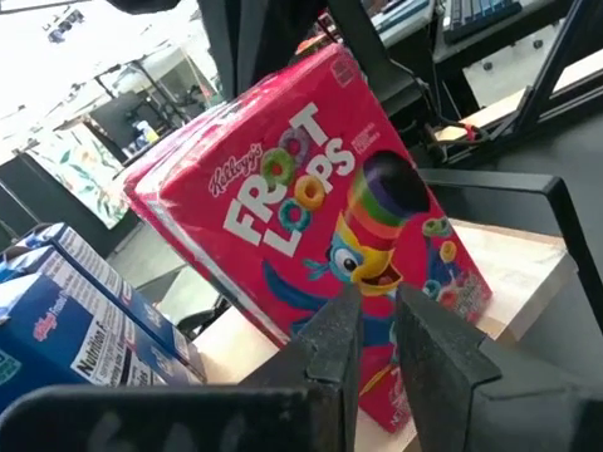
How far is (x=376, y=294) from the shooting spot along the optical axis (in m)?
0.14

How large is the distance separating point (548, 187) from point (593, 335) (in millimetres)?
187

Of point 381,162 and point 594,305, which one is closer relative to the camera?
point 381,162

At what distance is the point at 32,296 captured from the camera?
11.1cm

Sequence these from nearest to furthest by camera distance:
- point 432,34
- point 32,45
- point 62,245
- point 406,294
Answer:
point 406,294 < point 62,245 < point 432,34 < point 32,45

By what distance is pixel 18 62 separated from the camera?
424.3 centimetres

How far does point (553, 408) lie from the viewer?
0.04 meters

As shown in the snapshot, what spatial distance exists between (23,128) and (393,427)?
5301 mm

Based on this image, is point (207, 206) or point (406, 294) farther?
point (207, 206)

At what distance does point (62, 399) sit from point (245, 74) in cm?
13.9

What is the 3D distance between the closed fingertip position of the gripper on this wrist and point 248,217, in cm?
4.7

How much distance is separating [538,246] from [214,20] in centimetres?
16.3

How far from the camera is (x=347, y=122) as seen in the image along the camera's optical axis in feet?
0.43

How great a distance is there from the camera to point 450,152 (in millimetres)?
571

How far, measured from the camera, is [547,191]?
150mm

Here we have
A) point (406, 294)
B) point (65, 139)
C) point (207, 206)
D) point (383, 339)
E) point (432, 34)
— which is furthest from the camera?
point (65, 139)

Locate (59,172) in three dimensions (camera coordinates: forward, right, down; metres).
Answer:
(4.729, -2.641, -0.587)

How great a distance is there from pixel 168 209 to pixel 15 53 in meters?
5.18

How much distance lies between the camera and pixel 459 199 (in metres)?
0.50

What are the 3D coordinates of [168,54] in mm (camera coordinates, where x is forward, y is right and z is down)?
(4525, -1410, -1843)

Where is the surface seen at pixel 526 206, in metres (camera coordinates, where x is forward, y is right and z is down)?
(0.412, 0.240, -0.021)

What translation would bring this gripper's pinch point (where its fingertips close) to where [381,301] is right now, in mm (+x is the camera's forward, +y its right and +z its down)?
(35, 8, 7)

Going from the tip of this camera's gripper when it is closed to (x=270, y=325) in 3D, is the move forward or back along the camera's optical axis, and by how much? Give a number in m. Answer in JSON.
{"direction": "forward", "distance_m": 0.033}

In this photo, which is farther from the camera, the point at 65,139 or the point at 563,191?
the point at 65,139

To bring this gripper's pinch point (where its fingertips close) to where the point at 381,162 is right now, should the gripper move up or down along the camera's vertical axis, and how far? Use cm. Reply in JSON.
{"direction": "up", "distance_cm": 4.2}

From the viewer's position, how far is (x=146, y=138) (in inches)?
162.84

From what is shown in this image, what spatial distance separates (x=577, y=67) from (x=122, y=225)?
17.427ft
